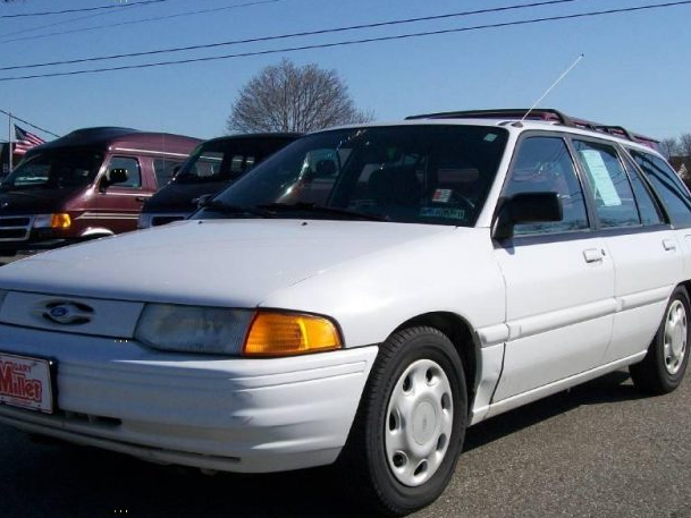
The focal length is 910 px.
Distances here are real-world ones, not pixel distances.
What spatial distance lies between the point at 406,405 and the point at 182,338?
90cm

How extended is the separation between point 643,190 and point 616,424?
4.95ft

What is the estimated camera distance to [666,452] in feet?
14.5

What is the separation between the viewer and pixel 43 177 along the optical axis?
471 inches

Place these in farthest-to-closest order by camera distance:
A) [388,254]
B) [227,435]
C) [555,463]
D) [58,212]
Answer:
[58,212] > [555,463] > [388,254] > [227,435]

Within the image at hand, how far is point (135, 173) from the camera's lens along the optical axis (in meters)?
12.2

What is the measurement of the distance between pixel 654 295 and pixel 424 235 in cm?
213

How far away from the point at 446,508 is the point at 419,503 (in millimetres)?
181

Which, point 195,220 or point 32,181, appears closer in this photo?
point 195,220

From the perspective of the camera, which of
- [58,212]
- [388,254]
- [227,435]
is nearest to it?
[227,435]

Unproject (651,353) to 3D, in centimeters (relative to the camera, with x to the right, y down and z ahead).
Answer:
(187, 57, 551)

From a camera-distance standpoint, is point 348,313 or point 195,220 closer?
point 348,313

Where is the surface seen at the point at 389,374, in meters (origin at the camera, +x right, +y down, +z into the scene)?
(0.16, 0.42, 3.26)

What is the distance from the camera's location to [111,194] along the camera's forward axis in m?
11.7

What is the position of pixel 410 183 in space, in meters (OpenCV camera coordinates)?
(0.30, -0.35, 4.22)

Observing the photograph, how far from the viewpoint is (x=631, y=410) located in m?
5.31

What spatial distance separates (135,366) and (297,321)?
0.56m

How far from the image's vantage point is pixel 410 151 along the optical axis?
4365 millimetres

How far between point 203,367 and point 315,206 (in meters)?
1.52

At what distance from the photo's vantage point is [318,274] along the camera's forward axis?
3177 mm

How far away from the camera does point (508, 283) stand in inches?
154

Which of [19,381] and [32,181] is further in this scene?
[32,181]

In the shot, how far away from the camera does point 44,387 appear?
316 centimetres
